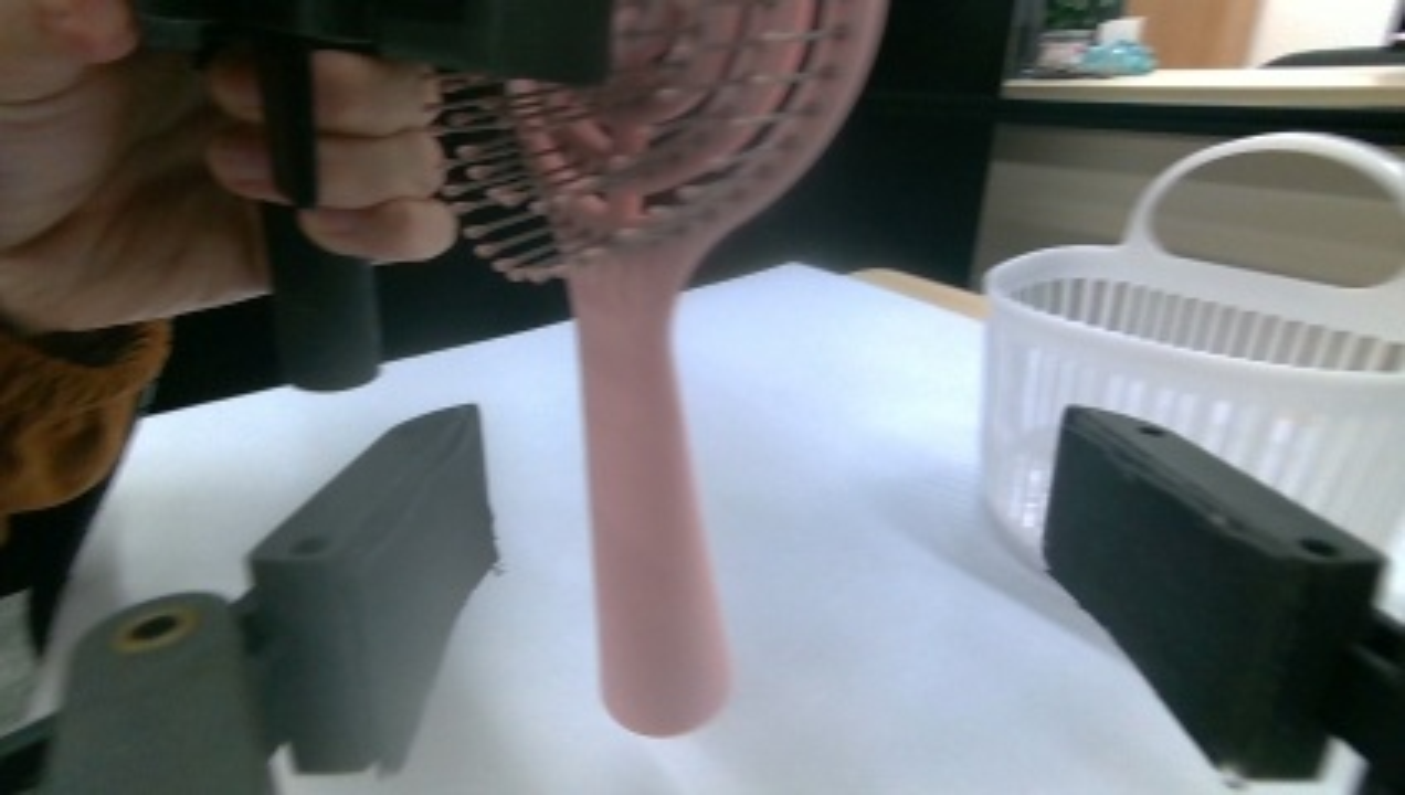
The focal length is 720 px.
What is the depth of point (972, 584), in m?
0.26
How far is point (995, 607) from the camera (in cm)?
24.6
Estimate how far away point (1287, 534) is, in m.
0.06
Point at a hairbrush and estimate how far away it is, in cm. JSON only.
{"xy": [611, 173], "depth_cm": 10.7}
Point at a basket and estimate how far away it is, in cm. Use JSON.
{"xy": [1105, 306], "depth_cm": 29.6}
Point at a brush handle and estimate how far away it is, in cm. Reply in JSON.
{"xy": [664, 670], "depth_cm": 14.1}
